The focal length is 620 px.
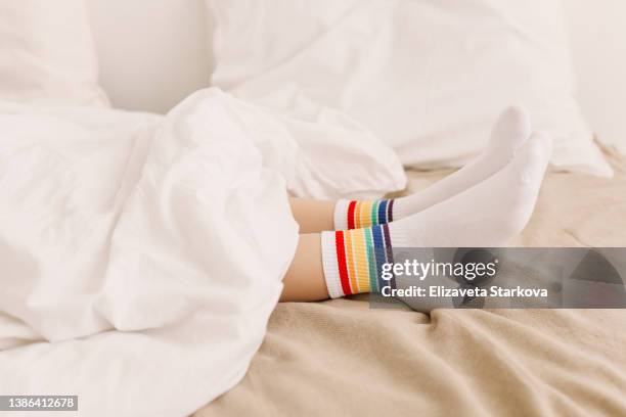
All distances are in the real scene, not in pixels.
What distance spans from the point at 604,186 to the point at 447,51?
373 millimetres

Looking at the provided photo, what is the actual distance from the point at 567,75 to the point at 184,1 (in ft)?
2.68

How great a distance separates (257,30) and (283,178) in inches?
18.6

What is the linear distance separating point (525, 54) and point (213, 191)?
0.73 metres

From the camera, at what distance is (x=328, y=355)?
645mm

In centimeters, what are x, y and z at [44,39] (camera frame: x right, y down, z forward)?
(-52, -33, 119)

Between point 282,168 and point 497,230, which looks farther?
point 282,168

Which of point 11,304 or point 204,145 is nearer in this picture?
point 11,304

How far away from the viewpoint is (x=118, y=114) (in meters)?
1.10

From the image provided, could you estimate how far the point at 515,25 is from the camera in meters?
1.15

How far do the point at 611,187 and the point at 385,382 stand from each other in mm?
671

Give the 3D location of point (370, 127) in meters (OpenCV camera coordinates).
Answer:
(0.11, -0.15, 1.15)

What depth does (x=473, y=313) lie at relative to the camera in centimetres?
70

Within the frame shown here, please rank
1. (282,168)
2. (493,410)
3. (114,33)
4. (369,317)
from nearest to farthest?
(493,410) < (369,317) < (282,168) < (114,33)

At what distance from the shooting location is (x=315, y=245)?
77 centimetres

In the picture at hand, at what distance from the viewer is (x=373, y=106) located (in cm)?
116

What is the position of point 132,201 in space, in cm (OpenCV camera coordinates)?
(-21, -1, 70)

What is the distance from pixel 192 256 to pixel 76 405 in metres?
0.18

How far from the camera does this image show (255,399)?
1.93 ft

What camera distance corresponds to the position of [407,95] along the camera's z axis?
3.83ft

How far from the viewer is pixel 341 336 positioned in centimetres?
67

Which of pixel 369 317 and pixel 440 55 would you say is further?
pixel 440 55

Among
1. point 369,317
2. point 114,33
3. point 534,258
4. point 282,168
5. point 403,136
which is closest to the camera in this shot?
point 369,317
